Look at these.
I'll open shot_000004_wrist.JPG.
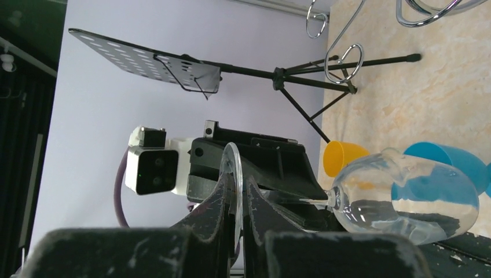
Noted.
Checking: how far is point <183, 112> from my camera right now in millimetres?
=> 884 millimetres.
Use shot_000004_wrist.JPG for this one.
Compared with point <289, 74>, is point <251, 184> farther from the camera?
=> Nope.
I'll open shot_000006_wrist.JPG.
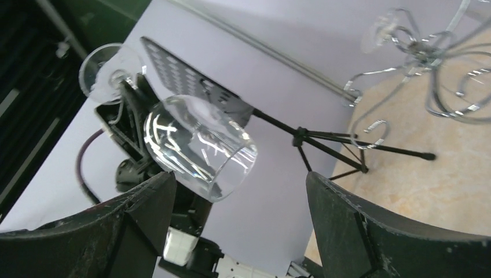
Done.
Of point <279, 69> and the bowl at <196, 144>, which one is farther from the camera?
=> Point <279, 69>.
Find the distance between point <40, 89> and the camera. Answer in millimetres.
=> 2134 millimetres.
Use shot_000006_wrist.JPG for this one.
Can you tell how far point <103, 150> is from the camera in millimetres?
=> 838 millimetres.
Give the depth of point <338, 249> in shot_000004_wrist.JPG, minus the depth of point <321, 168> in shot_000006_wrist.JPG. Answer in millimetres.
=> -985 millimetres.
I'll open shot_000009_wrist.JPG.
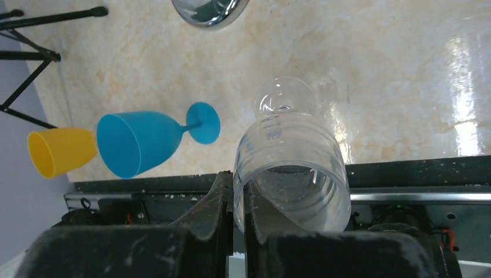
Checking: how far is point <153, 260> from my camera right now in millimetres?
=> 31 millimetres.
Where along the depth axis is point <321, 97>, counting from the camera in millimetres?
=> 331 millimetres.
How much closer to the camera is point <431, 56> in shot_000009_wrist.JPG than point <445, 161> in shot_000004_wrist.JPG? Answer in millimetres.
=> 52 millimetres.
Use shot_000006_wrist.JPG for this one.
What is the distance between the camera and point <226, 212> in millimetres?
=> 908 millimetres.
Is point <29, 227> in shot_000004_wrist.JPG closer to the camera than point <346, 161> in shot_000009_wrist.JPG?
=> Nope.
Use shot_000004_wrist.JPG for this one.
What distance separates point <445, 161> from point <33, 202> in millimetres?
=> 3281 millimetres.
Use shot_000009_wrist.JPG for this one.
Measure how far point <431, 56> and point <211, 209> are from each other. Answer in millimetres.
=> 297 millimetres.
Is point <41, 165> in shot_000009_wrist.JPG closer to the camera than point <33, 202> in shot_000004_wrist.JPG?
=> Yep.
